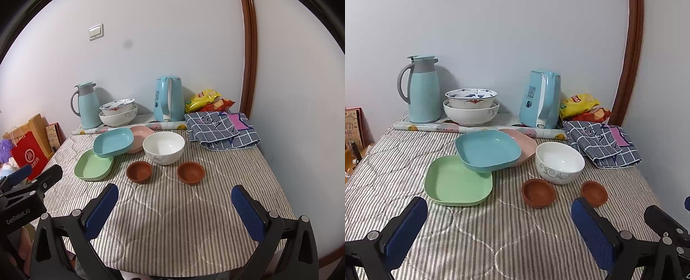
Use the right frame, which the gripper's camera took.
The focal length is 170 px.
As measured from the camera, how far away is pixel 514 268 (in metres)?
0.220

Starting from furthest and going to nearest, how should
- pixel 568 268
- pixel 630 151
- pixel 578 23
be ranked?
pixel 578 23
pixel 630 151
pixel 568 268

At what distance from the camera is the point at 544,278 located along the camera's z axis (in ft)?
0.686

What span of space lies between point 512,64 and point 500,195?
501 mm

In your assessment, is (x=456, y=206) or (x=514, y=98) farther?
(x=514, y=98)

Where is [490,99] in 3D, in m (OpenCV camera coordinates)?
(-0.087, -0.131, 0.540)

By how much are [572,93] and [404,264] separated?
31.55 inches

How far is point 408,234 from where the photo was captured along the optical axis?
0.230 ft

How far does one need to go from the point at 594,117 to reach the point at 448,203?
55.4 cm

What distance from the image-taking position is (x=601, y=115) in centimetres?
58.1

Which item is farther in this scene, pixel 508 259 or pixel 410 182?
pixel 410 182

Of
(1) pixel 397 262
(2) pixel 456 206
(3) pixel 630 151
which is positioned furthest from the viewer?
(3) pixel 630 151

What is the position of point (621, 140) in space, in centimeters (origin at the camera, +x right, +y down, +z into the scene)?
(38.8, -0.2, 55.3)

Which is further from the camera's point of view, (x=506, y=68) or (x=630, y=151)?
(x=506, y=68)

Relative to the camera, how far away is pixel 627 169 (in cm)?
49.9

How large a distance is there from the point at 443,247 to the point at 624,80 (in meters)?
0.908

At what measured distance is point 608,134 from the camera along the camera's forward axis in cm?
55.7

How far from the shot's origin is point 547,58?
0.634 meters

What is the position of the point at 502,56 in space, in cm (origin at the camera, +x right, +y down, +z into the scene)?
(-5.1, -32.5, 61.0)

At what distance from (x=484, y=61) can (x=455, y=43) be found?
5.42 inches

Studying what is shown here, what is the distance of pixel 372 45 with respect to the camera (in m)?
0.463

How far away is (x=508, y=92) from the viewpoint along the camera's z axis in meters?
0.686

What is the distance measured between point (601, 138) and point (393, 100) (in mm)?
867
